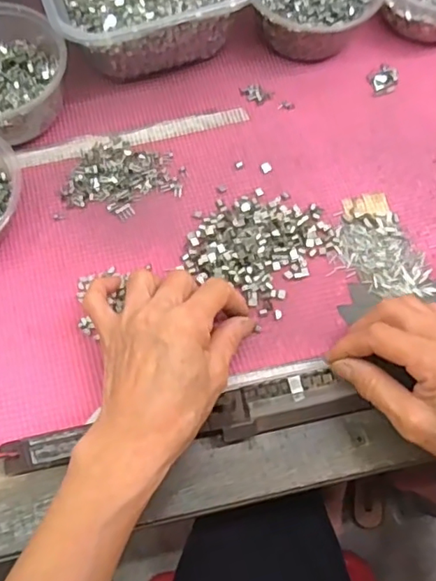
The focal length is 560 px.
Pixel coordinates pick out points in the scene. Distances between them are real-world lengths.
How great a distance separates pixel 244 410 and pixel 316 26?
0.310 metres

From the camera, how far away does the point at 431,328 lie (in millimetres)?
331

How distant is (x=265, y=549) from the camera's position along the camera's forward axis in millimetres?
543

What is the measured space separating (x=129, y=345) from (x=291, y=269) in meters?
0.141

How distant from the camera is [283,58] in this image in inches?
19.23

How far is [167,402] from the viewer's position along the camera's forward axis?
313mm

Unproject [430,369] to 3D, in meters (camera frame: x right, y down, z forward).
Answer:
(0.118, 0.044, 0.312)

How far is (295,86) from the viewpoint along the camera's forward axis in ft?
1.571

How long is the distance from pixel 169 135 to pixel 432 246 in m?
0.228

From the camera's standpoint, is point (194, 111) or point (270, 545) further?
point (270, 545)

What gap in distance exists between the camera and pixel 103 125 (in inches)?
18.36

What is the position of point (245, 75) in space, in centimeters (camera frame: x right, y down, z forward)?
(2.4, -18.9, 48.2)

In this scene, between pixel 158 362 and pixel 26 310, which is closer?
pixel 158 362

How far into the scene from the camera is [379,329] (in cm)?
33.5

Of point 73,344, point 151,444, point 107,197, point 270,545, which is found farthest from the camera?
point 270,545

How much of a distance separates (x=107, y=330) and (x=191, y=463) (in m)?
0.106

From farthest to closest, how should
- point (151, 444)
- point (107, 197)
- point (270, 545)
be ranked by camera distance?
point (270, 545) > point (107, 197) > point (151, 444)

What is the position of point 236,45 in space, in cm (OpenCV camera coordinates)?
(1.7, -22.1, 49.3)

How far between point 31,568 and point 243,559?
0.281 meters

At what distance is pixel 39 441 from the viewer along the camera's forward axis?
0.360 m

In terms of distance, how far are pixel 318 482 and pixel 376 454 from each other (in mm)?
44

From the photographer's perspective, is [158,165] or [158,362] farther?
[158,165]

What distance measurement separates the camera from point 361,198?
17.26 inches
